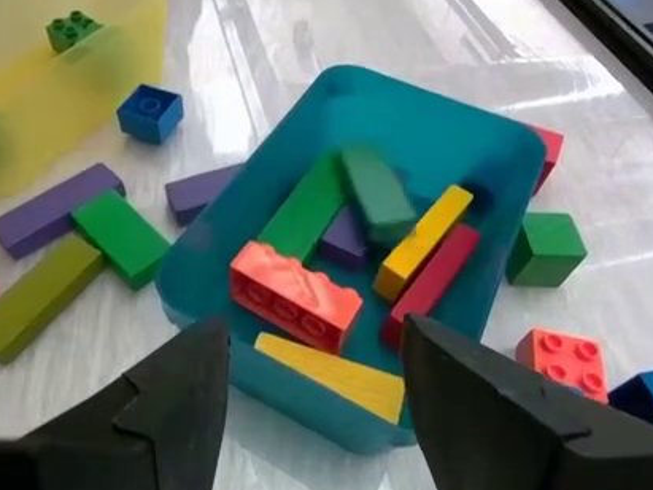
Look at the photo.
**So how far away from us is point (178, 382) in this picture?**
7.1 centimetres.

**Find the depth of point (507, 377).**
7.8 centimetres.

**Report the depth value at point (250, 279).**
24.1 centimetres.

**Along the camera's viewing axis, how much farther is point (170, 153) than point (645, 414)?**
9.0 centimetres.

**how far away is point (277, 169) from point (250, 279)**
7.3 centimetres.

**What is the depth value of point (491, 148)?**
30.3 centimetres.

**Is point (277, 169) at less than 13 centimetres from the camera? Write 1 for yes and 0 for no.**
0

